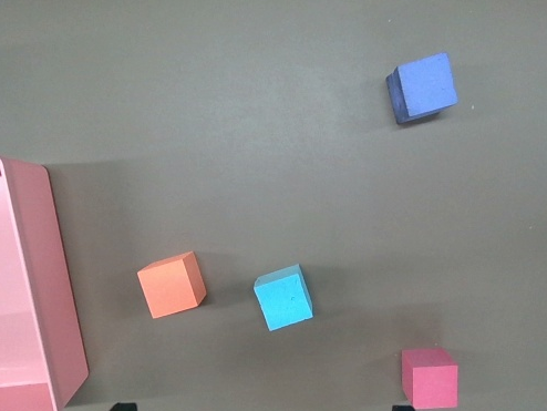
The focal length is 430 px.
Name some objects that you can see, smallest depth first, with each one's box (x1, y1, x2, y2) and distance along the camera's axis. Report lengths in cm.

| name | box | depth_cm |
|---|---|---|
| light blue cube | [386, 53, 457, 124] | 48.4 |
| light blue cube | [254, 265, 313, 331] | 51.7 |
| orange cube | [137, 251, 206, 318] | 52.2 |
| pink cube | [402, 348, 458, 409] | 54.4 |

